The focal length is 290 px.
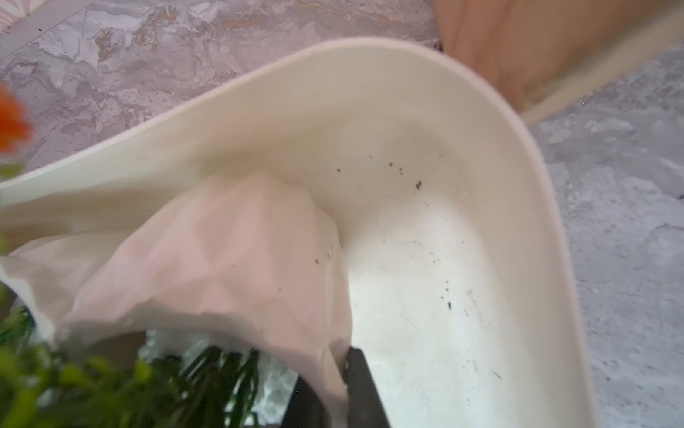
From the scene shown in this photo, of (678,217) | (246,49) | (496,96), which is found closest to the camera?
(496,96)

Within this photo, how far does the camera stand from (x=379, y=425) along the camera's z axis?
68 millimetres

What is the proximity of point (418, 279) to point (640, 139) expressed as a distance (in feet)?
0.351

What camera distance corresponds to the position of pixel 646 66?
0.404ft

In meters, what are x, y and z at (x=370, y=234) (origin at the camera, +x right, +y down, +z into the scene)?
(0.015, 0.009, 0.152)

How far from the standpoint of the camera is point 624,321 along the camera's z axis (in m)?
0.133

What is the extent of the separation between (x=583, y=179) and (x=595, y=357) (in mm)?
74

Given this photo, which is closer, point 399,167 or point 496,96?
point 496,96

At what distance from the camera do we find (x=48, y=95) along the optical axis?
0.207 m

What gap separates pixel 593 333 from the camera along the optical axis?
13.6cm

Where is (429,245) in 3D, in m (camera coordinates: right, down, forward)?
(0.042, 0.014, 0.146)

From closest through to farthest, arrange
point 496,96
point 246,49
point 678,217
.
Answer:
point 496,96
point 678,217
point 246,49

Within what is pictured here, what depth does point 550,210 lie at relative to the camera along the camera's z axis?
66mm

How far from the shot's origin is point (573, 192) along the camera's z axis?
13.3 cm

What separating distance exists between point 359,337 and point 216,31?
0.604ft

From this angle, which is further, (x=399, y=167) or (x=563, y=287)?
(x=399, y=167)

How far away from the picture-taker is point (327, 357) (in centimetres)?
8.0

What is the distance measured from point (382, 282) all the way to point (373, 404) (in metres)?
0.080

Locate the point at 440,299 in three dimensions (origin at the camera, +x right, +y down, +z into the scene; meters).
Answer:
(0.047, 0.038, 0.147)

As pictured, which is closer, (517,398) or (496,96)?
(496,96)

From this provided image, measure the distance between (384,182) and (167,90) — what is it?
15.0cm

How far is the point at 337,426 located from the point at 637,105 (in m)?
0.162

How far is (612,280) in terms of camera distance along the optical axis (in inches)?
5.22
